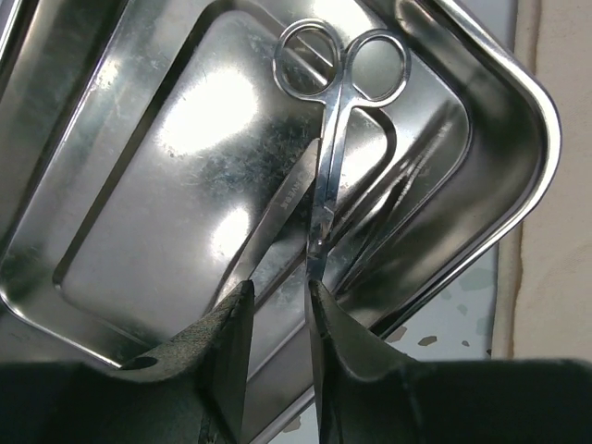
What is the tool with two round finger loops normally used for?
It is normally used for cutting things.
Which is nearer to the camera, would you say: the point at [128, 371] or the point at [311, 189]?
the point at [128, 371]
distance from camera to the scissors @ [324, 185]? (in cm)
approximately 14.9cm
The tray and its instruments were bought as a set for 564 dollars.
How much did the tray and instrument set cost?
564 dollars
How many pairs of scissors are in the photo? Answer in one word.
One
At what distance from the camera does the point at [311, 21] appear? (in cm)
approximately 13.2cm
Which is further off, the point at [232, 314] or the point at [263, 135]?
the point at [263, 135]
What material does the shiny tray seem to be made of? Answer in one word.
Metal
